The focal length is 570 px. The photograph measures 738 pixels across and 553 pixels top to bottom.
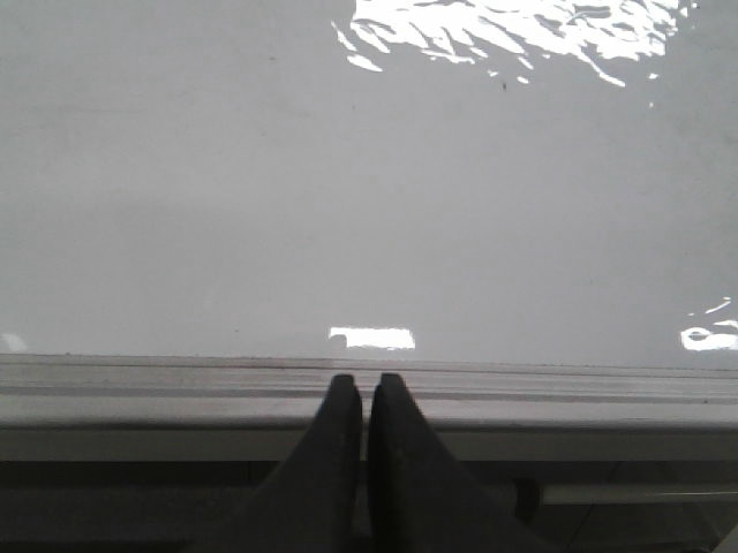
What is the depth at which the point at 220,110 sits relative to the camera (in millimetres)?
182

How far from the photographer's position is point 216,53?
18.3cm

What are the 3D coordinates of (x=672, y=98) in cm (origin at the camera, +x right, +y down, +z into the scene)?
(10.8, -5.5, 20.4)

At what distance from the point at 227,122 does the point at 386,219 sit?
0.196 feet

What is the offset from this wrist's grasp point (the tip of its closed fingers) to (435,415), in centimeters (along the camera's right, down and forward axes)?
(2.1, 1.7, 6.0)

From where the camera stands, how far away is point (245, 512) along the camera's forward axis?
68mm

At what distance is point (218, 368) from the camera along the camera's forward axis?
0.569 ft

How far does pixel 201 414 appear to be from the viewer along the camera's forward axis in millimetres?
164

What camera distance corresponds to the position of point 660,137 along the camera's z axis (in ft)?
0.664

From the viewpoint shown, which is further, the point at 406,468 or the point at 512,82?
the point at 512,82

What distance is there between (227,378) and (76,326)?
0.047m

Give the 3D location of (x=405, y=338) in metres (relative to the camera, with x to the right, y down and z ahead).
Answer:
(0.012, 0.028, 0.184)

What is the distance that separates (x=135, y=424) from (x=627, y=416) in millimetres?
152

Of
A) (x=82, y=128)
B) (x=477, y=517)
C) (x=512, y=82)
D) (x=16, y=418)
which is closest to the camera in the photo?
(x=477, y=517)

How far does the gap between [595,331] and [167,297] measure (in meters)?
0.140

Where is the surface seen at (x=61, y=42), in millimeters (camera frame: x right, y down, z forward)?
(-95, -65, 177)

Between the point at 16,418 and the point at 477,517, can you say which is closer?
the point at 477,517

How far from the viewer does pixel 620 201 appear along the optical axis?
0.198 meters

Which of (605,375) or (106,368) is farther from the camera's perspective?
(605,375)

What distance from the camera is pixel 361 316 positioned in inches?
7.21

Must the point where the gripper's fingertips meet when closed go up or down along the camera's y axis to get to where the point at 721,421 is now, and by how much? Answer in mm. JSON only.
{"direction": "down", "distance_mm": 23}

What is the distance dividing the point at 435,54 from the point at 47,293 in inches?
5.68

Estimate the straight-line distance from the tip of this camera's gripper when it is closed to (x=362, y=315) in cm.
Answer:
6.8

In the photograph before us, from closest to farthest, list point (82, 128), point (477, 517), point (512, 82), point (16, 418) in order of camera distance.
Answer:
point (477, 517)
point (16, 418)
point (82, 128)
point (512, 82)

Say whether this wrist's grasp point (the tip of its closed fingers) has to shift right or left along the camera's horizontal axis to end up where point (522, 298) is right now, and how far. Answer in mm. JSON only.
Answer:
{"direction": "right", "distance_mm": 52}

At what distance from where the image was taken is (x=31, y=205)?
17.2cm
